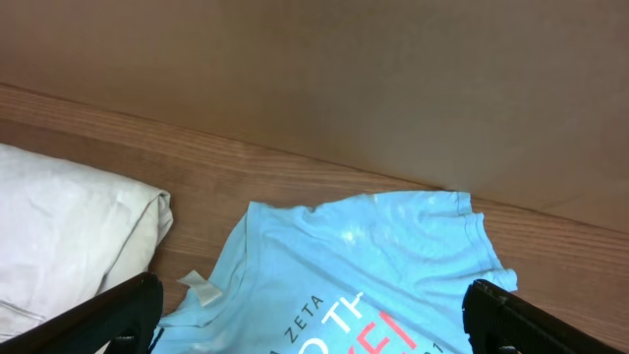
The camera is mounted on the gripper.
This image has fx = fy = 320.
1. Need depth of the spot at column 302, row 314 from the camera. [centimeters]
~38.1 cm
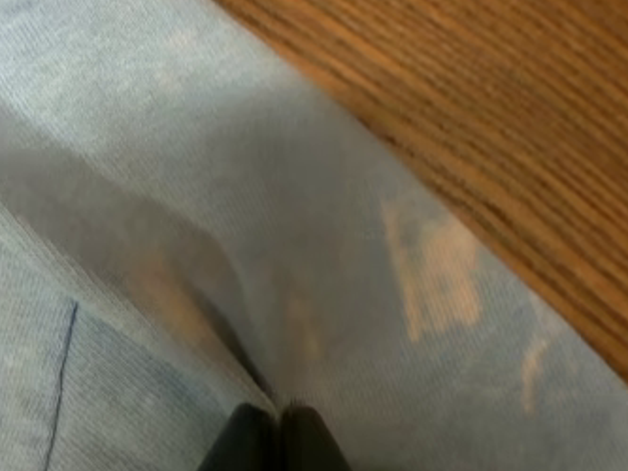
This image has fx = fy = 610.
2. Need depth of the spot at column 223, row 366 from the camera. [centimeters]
~10.3 cm
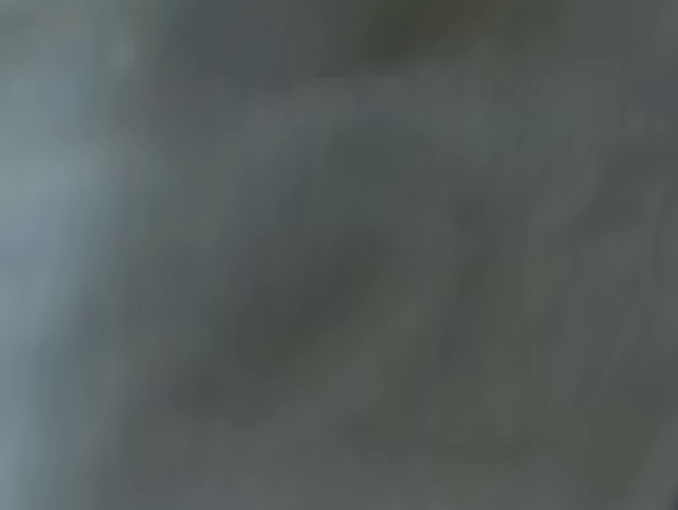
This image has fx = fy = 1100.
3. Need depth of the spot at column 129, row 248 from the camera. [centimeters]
~13.3 cm
